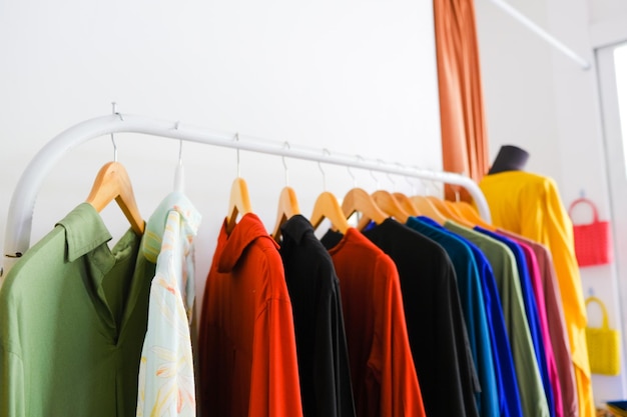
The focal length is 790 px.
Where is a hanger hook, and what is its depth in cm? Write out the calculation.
Pixel: (112, 136)
Opposite edges: (114, 102), (114, 161)
Size in the image = 161 - 102 = 59 px
Actual size ≈ 9.5 cm
Distance = focal length · actual size / size in the image = 790 · 9.5 / 59 = 127.2 cm
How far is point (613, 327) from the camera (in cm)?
251.4
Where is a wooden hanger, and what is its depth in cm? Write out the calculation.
Pixel: (117, 192)
Opposite edges: (100, 168), (142, 233)
Size in the image = √((142 - 100)² + (233 - 168)²) = 77 px
Actual size ≈ 12.0 cm
Distance = focal length · actual size / size in the image = 790 · 12.0 / 77 = 123.1 cm
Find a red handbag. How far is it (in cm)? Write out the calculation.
Pixel: (592, 238)
Opposite edges: (582, 197), (598, 264)
Size in the image = √((598 - 582)² + (264 - 197)²) = 69 px
Actual size ≈ 22.2 cm
Distance = focal length · actual size / size in the image = 790 · 22.2 / 69 = 254.2 cm
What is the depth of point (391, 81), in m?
2.18
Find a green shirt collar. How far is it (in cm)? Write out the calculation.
Pixel: (83, 231)
Opposite edges: (73, 261), (90, 204)
Size in the image = √((90 - 73)² + (261 - 204)²) = 59 px
Actual size ≈ 8.5 cm
Distance = focal length · actual size / size in the image = 790 · 8.5 / 59 = 113.8 cm
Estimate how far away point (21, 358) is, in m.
1.00
